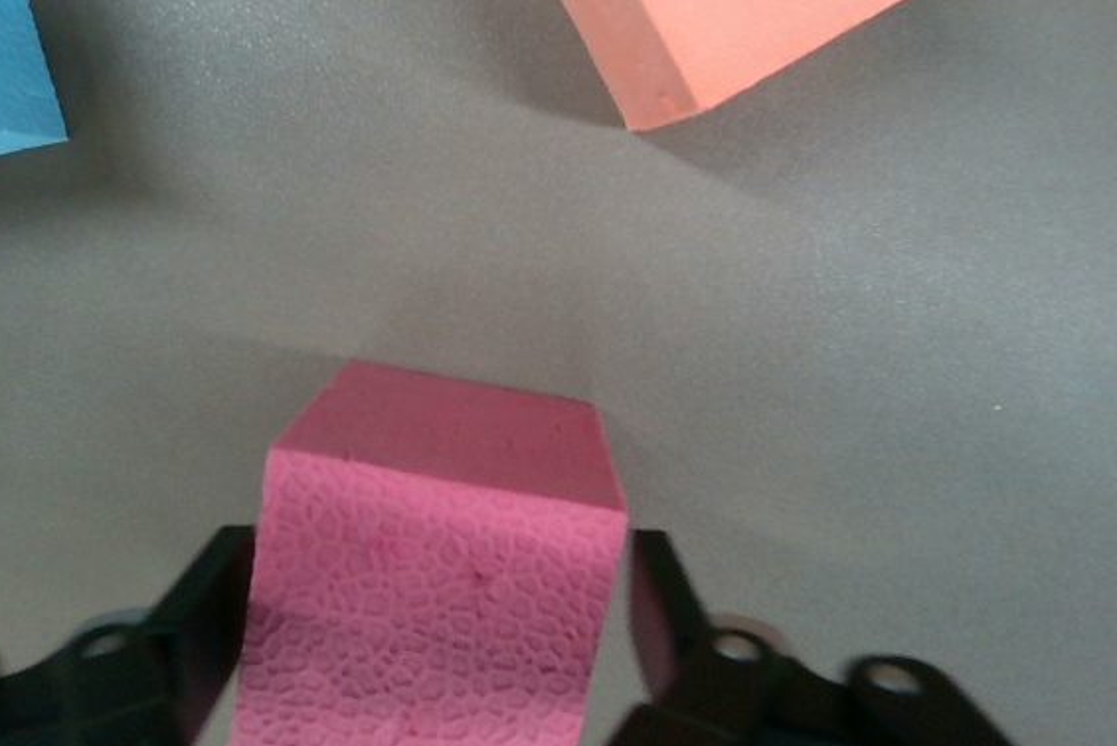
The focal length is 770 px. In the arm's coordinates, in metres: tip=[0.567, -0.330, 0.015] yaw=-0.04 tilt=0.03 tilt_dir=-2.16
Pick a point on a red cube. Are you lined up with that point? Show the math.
Red cube: at (435, 590)
Where the gripper would land: (442, 583)
Offset right in the image: about 0.002 m
Offset up in the image: about 0.018 m
Image right, in the arm's axes = (cos(yaw), sin(yaw)) = (cos(-0.04), sin(-0.04)) = (0.999, -0.040)
Image up, in the arm's axes = (-sin(yaw), cos(yaw)) = (0.040, 0.999)
Move = offset right * image right + offset up * image up = 0.002 * (0.999, -0.040) + 0.018 * (0.040, 0.999) = (0.003, 0.018) m
Target = tip + move = (0.567, -0.330) + (0.003, 0.018) = (0.570, -0.312) m
Length of the move = sqrt(0.003^2 + 0.018^2) = 0.018 m
Lined up (within 0.02 m)? 0.018 < 0.02, so yes
